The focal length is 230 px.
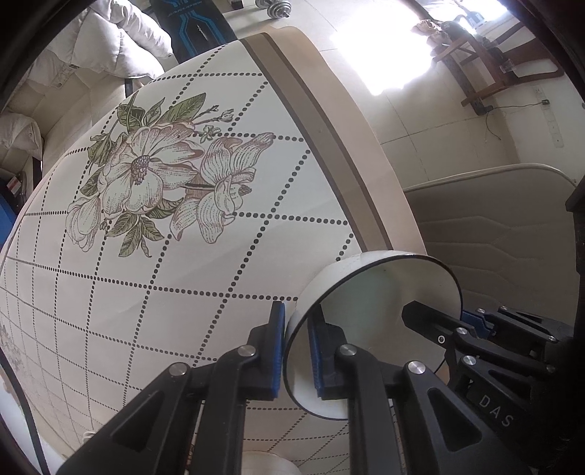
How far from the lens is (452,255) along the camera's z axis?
1.145ft

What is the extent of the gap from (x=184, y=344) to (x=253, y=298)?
71 millimetres

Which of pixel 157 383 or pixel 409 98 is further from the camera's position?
pixel 409 98

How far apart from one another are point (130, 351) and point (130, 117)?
0.20 meters

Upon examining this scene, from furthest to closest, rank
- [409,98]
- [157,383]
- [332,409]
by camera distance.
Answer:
1. [409,98]
2. [332,409]
3. [157,383]

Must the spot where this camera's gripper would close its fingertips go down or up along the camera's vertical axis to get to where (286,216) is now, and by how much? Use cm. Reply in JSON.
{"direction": "up", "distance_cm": 5.7}

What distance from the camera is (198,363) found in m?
0.15

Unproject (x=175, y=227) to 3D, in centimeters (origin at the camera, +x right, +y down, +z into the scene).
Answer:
(-8.3, -1.5, 14.2)

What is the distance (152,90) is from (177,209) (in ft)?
0.36

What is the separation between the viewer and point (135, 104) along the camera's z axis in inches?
4.84

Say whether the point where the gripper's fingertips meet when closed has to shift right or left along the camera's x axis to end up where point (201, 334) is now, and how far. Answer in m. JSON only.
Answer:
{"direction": "left", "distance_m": 0.071}

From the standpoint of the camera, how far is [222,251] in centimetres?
14.9

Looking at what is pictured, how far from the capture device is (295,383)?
0.10m

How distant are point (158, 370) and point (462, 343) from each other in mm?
227

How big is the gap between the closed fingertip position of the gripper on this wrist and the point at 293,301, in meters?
0.03

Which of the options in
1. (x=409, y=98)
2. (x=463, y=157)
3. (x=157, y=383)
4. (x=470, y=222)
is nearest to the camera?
(x=157, y=383)

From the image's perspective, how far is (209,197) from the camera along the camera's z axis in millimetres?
144

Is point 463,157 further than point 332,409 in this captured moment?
Yes

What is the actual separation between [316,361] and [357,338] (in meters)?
0.10

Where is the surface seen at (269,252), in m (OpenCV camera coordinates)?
(-0.017, 0.003, 0.153)

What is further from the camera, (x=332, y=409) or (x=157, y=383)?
(x=332, y=409)

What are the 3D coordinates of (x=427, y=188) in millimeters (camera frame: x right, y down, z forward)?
(220, -99, 314)

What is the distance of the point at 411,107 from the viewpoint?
0.90 metres

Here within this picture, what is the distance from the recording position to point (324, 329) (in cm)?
9.3

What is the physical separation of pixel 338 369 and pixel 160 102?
210 mm

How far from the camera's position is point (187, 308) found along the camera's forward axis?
15.0cm

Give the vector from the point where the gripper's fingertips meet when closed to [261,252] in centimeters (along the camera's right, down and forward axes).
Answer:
(-2.2, -3.2, 2.2)
